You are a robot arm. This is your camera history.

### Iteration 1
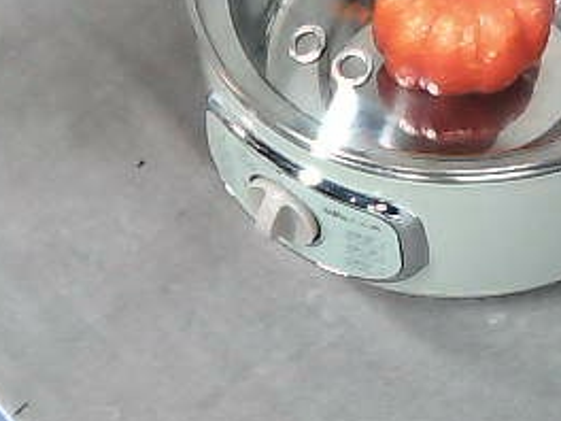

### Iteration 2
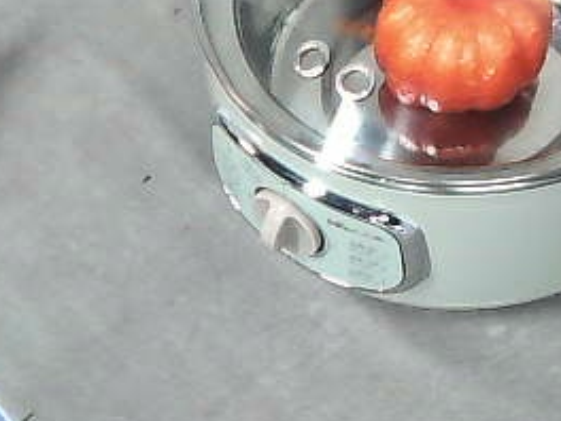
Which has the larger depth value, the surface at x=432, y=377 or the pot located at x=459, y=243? The surface at x=432, y=377
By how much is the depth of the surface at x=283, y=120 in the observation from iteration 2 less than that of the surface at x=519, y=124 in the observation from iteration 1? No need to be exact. 3 inches
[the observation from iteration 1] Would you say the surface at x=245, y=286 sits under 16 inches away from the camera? No
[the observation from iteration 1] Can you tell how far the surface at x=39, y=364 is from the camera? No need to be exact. About 20 inches
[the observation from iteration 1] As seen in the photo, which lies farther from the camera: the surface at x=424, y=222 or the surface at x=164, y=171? The surface at x=164, y=171
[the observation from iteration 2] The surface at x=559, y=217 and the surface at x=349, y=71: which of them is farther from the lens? The surface at x=349, y=71
